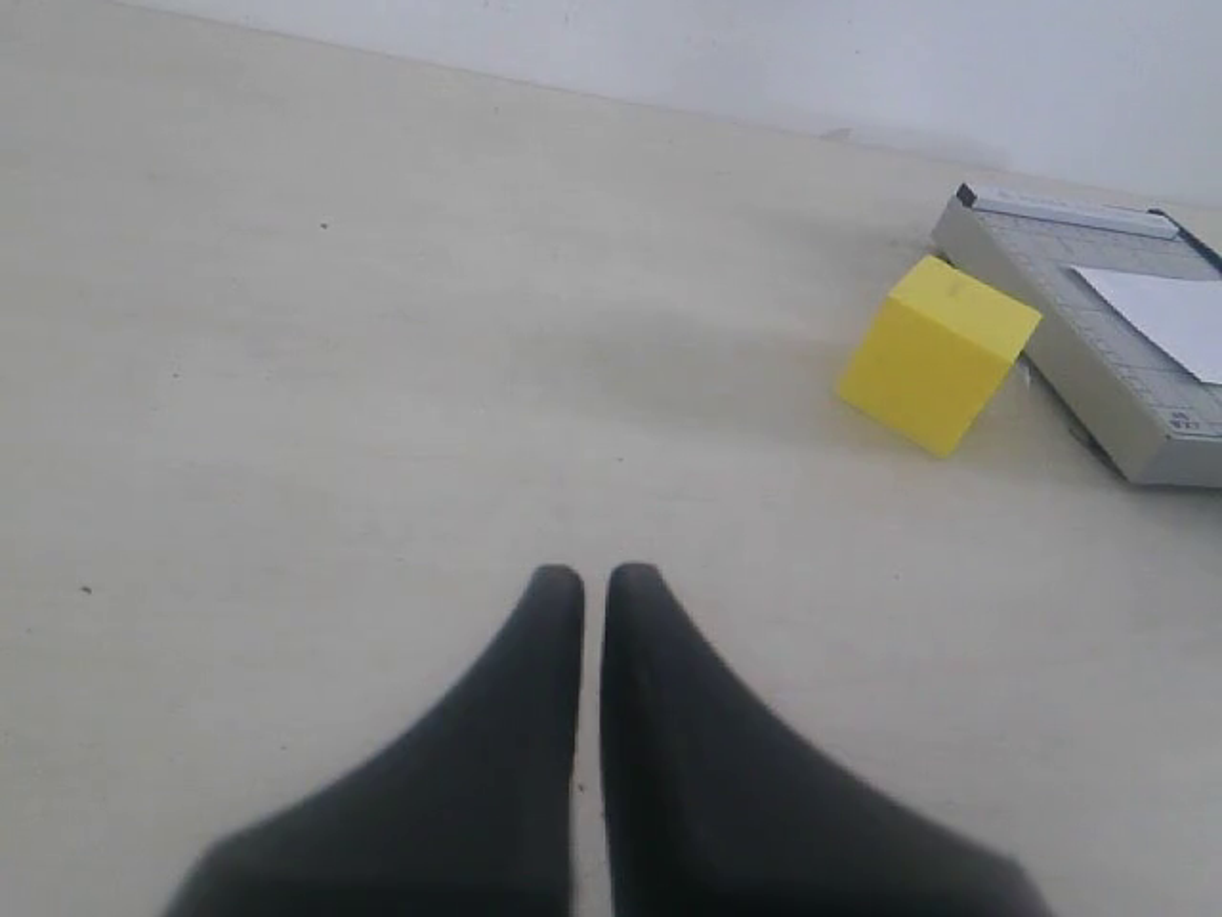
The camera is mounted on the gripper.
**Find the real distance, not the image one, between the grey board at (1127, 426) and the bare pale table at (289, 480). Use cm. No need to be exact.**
38 centimeters.

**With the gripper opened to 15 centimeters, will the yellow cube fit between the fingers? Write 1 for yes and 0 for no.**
1

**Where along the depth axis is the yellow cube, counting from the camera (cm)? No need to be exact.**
42 centimeters.

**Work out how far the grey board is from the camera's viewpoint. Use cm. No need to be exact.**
46 centimeters.

